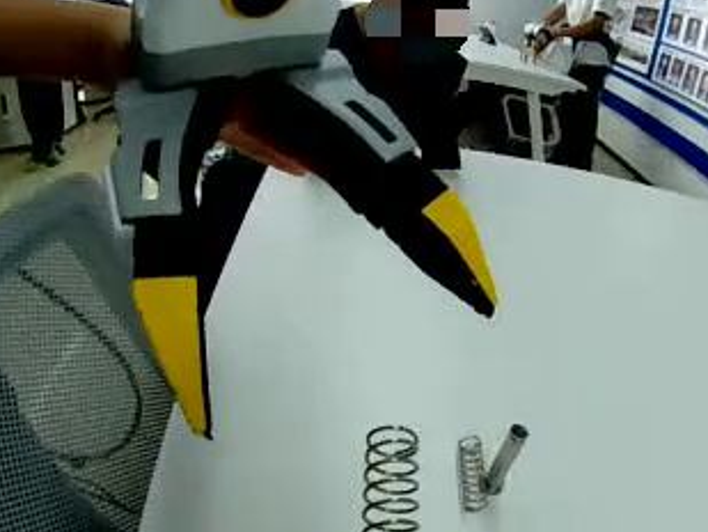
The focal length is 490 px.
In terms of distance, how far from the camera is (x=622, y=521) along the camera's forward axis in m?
0.255

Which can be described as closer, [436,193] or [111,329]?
[436,193]

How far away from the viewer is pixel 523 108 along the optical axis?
2299 millimetres

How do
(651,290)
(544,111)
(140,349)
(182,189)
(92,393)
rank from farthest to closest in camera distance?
(544,111)
(651,290)
(140,349)
(92,393)
(182,189)

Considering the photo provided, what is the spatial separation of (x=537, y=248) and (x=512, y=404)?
0.265m

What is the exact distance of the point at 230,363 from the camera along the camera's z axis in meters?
0.357

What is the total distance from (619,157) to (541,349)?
3.842 m

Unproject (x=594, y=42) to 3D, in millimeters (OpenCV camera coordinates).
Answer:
(1247, -1251, 2182)

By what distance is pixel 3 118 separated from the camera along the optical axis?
291.2 centimetres

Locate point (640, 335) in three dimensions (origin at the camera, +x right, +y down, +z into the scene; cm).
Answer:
(29.1, 6.5, 42.9)

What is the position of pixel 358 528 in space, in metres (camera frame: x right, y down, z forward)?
(0.001, 0.151, 0.251)

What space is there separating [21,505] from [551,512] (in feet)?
1.112

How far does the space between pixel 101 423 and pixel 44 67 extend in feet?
0.780

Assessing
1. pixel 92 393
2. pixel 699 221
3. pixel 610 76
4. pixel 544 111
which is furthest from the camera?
pixel 610 76

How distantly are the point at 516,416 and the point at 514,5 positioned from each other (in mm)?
4637

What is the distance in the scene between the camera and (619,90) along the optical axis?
3483mm

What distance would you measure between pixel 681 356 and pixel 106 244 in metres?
0.530

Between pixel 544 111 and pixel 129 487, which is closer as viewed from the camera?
pixel 129 487

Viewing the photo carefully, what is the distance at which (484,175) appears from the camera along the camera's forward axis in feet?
2.430

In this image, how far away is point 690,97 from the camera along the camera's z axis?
8.384ft

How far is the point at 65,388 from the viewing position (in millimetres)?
277

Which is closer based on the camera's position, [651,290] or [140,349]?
[140,349]

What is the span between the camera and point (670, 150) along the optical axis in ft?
9.270
